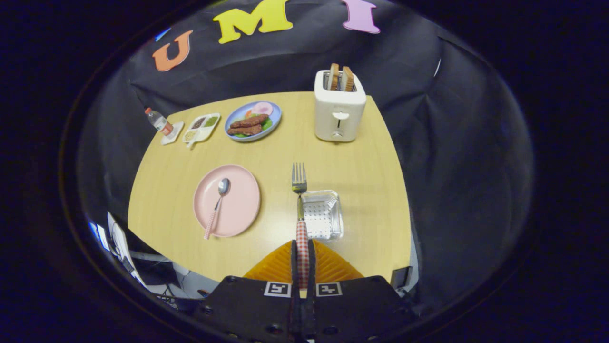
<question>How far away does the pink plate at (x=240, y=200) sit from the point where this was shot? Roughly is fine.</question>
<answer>36 cm, roughly.</answer>
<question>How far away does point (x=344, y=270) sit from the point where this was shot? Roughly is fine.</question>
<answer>8 cm, roughly.</answer>
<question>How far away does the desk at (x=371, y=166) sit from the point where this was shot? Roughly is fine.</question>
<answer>40 cm, roughly.</answer>
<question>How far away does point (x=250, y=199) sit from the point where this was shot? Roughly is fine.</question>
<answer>36 cm, roughly.</answer>
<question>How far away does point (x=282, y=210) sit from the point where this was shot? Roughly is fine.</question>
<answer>35 cm, roughly.</answer>
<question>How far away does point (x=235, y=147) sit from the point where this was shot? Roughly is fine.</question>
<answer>44 cm, roughly.</answer>
